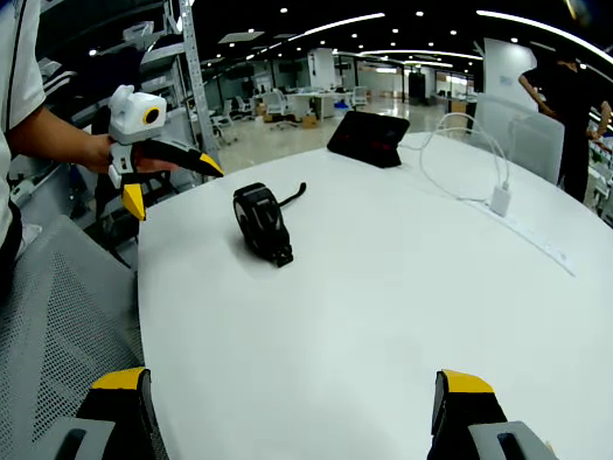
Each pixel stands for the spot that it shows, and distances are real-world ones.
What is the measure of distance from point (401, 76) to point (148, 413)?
21.829ft

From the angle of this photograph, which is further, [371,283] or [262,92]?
[262,92]

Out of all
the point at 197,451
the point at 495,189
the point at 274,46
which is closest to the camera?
the point at 197,451

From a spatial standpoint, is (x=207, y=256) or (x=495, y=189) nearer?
(x=207, y=256)

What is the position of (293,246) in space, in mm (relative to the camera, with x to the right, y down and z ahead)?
(-17, 23, 333)

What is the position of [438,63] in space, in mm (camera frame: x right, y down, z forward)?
(3173, -4042, 4285)

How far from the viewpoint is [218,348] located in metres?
0.21

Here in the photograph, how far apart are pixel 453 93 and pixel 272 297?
6.22 meters

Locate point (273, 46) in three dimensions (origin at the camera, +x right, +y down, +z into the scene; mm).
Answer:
(-720, -4553, 4798)

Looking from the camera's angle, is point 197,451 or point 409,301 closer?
point 197,451

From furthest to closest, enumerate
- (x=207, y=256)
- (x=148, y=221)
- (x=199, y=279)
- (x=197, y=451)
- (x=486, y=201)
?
(x=148, y=221) > (x=486, y=201) > (x=207, y=256) > (x=199, y=279) > (x=197, y=451)

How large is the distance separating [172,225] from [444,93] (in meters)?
6.29

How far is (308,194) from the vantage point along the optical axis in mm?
463

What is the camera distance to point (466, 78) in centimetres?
386.1

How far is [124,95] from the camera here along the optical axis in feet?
0.73

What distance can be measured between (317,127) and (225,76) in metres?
2.88

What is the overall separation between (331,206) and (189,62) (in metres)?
0.86

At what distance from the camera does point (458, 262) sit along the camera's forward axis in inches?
11.03

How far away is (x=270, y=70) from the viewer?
16.728 feet

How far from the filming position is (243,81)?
505.7 cm

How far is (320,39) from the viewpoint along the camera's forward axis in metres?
4.79

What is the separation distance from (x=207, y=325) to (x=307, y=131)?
4.19m

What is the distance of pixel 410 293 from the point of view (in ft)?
0.81
